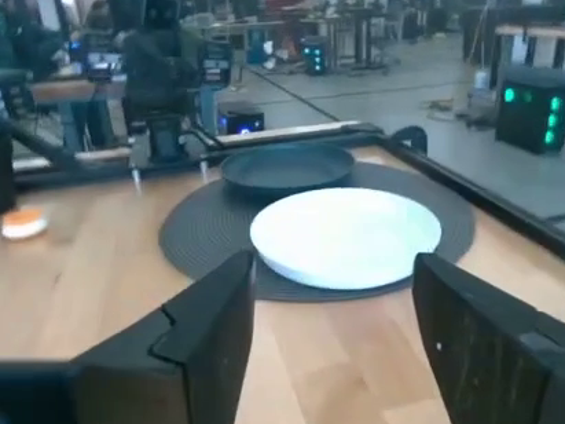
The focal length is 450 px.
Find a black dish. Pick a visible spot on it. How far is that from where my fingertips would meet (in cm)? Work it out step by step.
Where the fingertips would meet: at (343, 282), depth: about 10.9 cm
Black dish: at (271, 172), depth: about 67.1 cm
Ahead = object depth - fingertip depth = 67.1 - 10.9 = 56.2 cm
Right of the fingertips: about -5.4 cm
Down from the fingertips: about -6.9 cm
Total distance = sqrt(ahead^2 + right^2 + down^2) = sqrt(56.2^2 + (-5.4)^2 + (-6.9)^2) = 56.9 cm
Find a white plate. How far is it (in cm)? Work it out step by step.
Position in the image: (338, 236)
Edge pixels: (252, 239), (439, 239)
Size in pixels = 439 - 252 = 187 px
True size: about 18.6 cm
Distance = focal length * true size / size in pixels = 450 * 18.6 / 187 = 44.8 cm
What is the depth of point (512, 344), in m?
0.068
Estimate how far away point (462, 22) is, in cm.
461.3
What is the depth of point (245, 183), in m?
0.631
